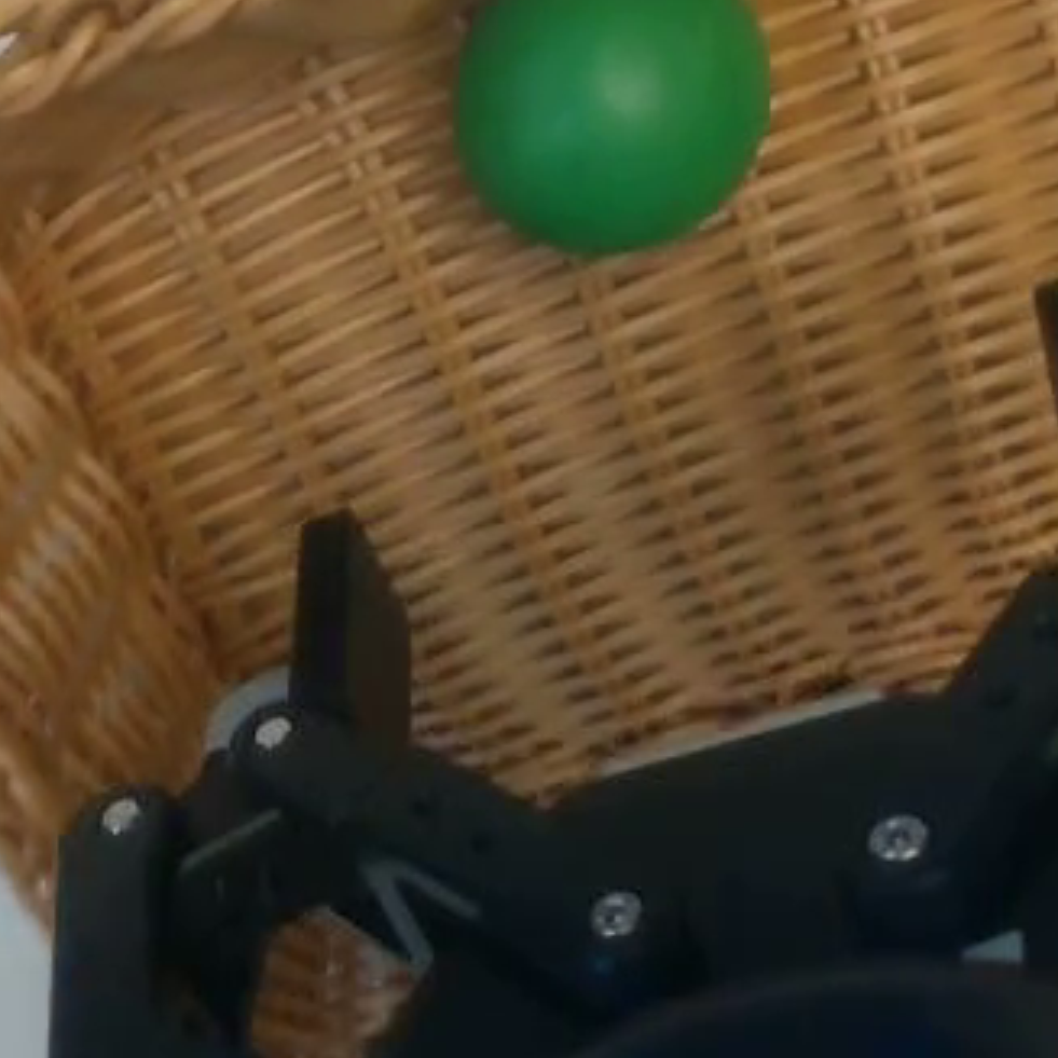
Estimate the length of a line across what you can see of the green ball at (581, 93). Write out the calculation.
Physical size ≈ 4.4 cm
Endpoints: (454, 93), (768, 93)
Size in pixels = 768 - 454 = 314 px
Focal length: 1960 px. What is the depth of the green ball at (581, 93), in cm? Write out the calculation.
Depth = focal length * physical size / size in pixels = 1960 * 4.4 / 314 = 27.5 cm
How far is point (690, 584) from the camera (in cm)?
33.7
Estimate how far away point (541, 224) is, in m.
0.283
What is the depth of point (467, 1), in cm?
28.7
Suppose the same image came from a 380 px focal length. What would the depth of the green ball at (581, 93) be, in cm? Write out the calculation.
Depth = focal length * physical size / size in pixels = 380 * 4.4 / 314 = 5.3 cm
